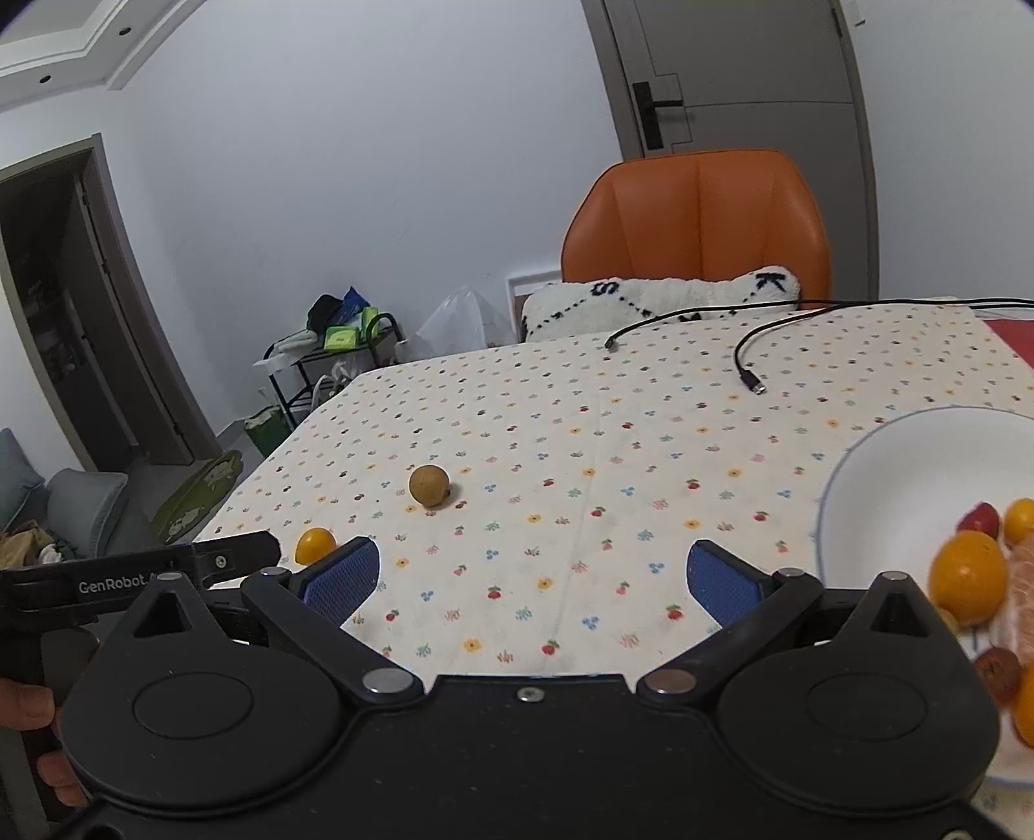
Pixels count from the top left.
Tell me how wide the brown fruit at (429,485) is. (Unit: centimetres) 2.8 centimetres
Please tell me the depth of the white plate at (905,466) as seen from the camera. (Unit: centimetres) 18.7 centimetres
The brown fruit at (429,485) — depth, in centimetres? 29.9 centimetres
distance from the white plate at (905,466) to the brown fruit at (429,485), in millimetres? 275 millimetres
